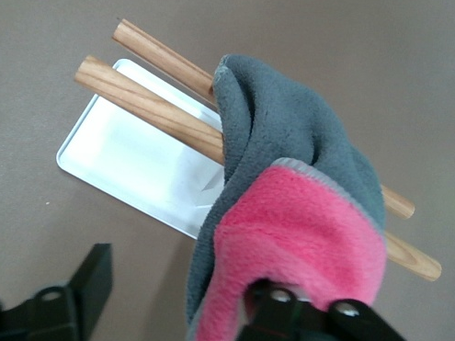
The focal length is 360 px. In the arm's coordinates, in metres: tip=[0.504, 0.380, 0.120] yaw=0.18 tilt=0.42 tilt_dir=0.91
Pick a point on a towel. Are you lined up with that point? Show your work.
Towel: pixel (288, 168)
Spot straight below the gripper: (137, 234)
Offset right in the picture ≈ 0.041 m
Offset up in the picture ≈ 0.040 m
Picture right, in the arm's axes = (cos(yaw), sin(yaw)) = (cos(0.18), sin(0.18)) = (0.984, 0.179)
Picture up, in the arm's axes = (-sin(yaw), cos(yaw)) = (-0.179, 0.984)
Move = offset right × picture right + offset up × picture up = 0.041 × (0.984, 0.179) + 0.040 × (-0.179, 0.984) = (0.033, 0.047) m
Target = tip + move = (0.504, 0.380) + (0.033, 0.047) = (0.537, 0.427) m
Length of the move = √(0.033² + 0.047²) = 0.057 m
Lined up (within 0.02 m)? 0.057 ≥ 0.02, so no
